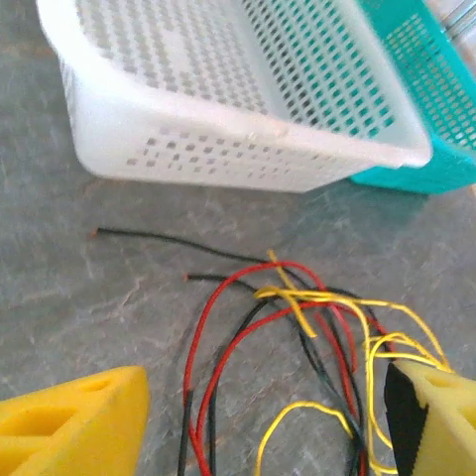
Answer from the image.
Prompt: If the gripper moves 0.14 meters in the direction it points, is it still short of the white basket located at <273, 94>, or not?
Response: Yes

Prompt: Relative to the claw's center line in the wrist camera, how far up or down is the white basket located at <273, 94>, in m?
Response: Up by 0.033 meters

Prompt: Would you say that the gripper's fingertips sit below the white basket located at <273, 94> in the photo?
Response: Yes

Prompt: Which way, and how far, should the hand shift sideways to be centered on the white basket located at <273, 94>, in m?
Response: Right by 0.006 meters

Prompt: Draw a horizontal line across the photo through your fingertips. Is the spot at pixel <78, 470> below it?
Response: Yes

